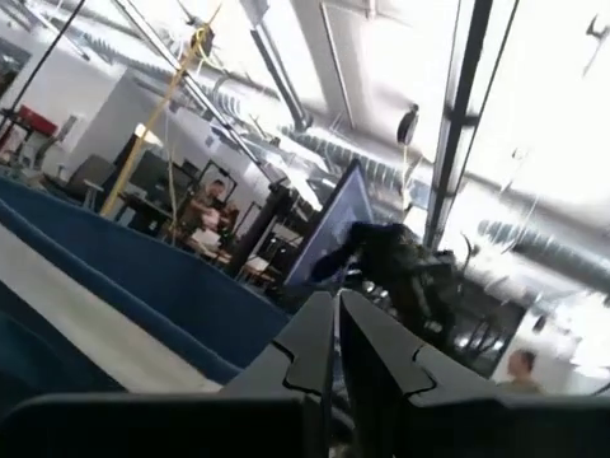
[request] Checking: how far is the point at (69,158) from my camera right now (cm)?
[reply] 523.9cm
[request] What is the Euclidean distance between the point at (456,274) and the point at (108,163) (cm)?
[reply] 568.4cm
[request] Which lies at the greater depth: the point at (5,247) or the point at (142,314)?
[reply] the point at (5,247)
